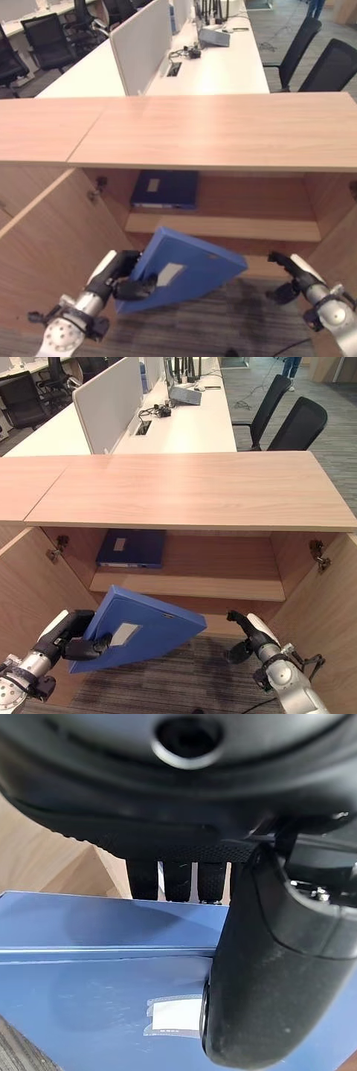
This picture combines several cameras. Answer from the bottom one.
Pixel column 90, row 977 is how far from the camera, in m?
0.108
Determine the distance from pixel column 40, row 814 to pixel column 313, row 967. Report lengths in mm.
77
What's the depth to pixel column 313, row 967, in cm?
5.1
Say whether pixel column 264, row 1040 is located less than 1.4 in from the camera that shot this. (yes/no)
No.
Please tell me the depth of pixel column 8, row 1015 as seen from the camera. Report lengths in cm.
12.8
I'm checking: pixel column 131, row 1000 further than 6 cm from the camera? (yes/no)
Yes.
